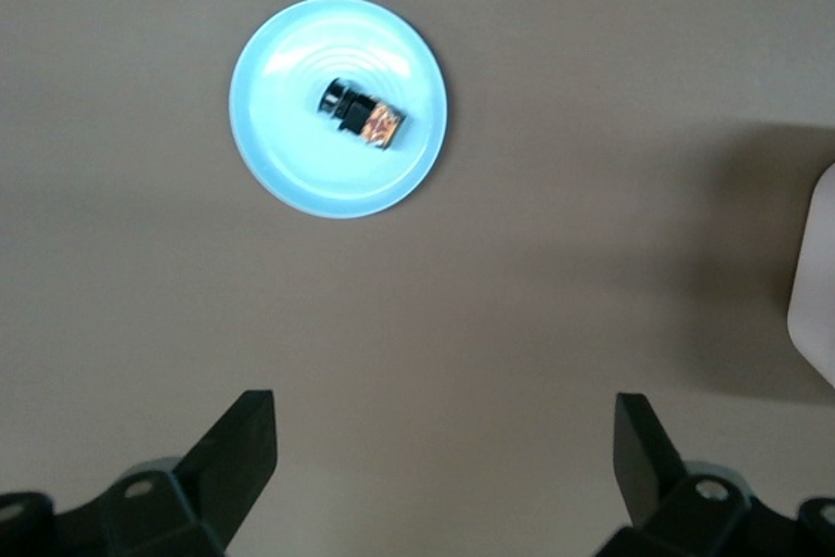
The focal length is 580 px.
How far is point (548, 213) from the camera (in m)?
0.519
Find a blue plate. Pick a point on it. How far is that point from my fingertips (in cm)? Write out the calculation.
Where the fingertips would meet: at (444, 424), depth ≈ 16.4 cm
Blue plate: at (319, 169), depth ≈ 51.1 cm
Ahead = object depth - fingertip depth = 51.1 - 16.4 = 34.7 cm
Right of the fingertips ≈ -13.3 cm
Down from the fingertips ≈ -9.5 cm
Straight-line distance = √(ahead² + right² + down²) = √(34.7² + (-13.3)² + (-9.5)²) = 38.4 cm
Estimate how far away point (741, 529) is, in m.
0.096
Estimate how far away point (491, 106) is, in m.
0.504
